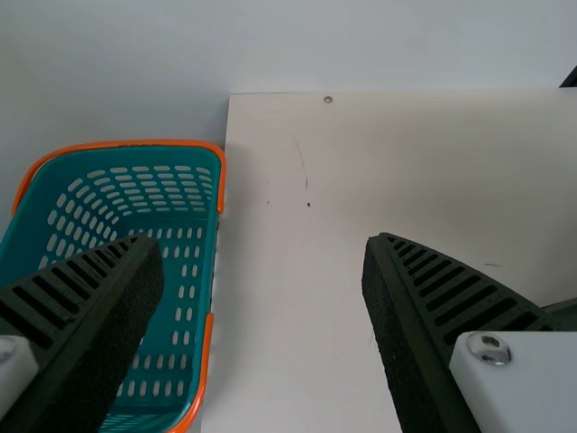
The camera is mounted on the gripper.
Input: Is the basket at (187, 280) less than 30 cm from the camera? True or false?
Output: false
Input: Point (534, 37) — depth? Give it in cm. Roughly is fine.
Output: About 52 cm from the camera.
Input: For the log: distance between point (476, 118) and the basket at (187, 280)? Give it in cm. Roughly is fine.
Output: Around 53 cm.
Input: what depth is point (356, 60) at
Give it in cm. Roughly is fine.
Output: The depth is 55 cm.
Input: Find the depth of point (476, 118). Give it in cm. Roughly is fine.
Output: Its depth is about 56 cm.
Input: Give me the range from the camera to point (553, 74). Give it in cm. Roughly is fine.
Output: It's about 57 cm away.
